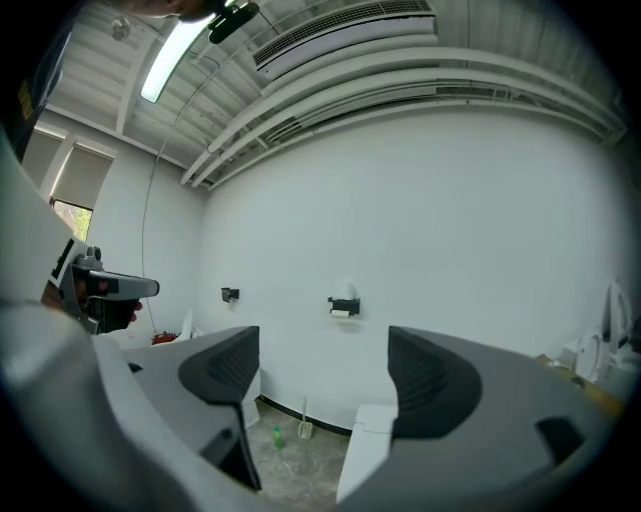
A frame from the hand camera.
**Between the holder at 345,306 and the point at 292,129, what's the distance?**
The point at 292,129 lies at a distance from the holder at 345,306 of about 154.4 cm.

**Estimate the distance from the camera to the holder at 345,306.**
The distance from the camera to the holder at 345,306 is 80.8 cm.

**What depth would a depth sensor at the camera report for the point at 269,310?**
The estimated depth of the point at 269,310 from the camera is 112.3 cm.

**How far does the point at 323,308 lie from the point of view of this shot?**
The distance between the lens and the point at 323,308 is 93.5 cm.

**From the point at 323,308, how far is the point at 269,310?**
Straight-line distance, the point at 323,308 to the point at 269,310: 46.5 cm.

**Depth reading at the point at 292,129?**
The camera's distance to the point at 292,129 comes out to 115.9 cm.

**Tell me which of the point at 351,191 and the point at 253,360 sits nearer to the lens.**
Checking the point at 351,191 against the point at 253,360, the one with less depth is the point at 253,360.

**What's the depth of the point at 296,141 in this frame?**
From the lens, the point at 296,141 is about 126.8 cm away.

